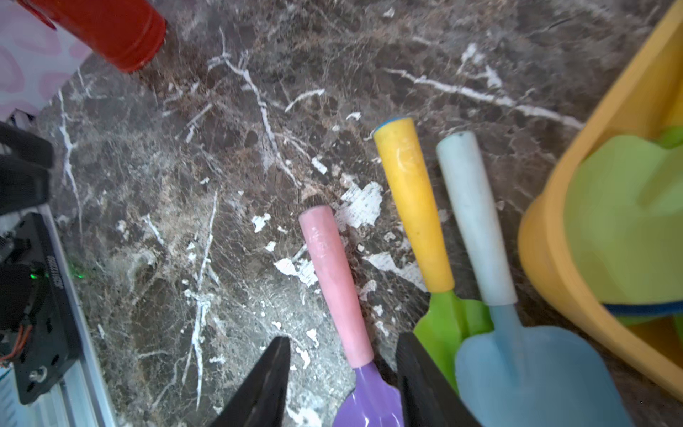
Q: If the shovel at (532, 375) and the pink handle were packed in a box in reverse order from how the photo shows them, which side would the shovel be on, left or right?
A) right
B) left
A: B)
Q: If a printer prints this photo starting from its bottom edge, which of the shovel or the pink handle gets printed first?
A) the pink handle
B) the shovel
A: B)
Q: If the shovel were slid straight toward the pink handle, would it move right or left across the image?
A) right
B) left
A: B)
